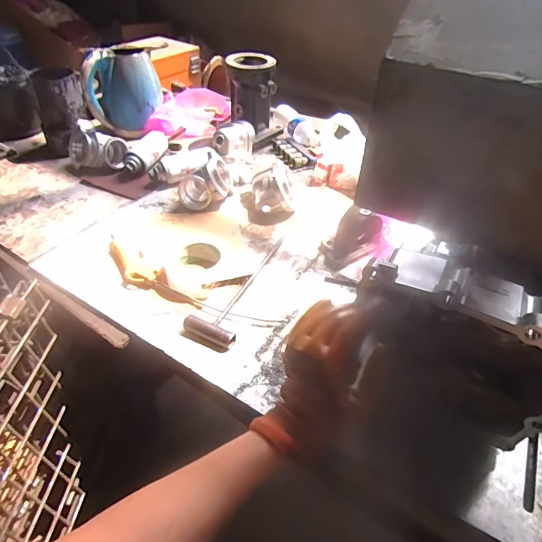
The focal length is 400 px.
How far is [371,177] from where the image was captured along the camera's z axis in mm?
289

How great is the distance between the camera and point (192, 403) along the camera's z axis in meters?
1.03

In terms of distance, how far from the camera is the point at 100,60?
1.02 m

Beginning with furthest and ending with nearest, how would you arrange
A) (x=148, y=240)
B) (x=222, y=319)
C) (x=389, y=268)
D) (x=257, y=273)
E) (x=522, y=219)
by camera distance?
(x=148, y=240), (x=257, y=273), (x=222, y=319), (x=389, y=268), (x=522, y=219)

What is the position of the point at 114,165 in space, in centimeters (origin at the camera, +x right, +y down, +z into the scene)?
(-37.9, -25.6, 96.6)

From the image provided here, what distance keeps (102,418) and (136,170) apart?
566 mm

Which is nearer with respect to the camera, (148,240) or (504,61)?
(504,61)

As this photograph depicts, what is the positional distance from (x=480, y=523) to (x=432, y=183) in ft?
1.30

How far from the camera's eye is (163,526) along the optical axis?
0.32 meters

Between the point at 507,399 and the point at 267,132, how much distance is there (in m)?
0.90

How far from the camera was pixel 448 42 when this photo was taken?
230 mm

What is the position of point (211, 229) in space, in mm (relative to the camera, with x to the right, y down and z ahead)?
(-123, -86, 827)

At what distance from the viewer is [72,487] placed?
0.73 metres

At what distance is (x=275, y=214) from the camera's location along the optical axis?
0.87m

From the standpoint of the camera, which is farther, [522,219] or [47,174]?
[47,174]

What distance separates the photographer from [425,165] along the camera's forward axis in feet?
0.88

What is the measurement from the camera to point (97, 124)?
3.930 ft

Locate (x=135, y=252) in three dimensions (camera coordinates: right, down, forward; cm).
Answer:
(-26.0, -3.5, 76.9)

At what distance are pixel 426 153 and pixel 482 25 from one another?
0.246ft

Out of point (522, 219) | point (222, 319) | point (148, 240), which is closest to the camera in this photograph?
point (522, 219)

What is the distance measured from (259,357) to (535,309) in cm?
36.0

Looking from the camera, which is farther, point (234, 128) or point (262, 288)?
point (234, 128)

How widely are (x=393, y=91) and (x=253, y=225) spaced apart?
62.4cm
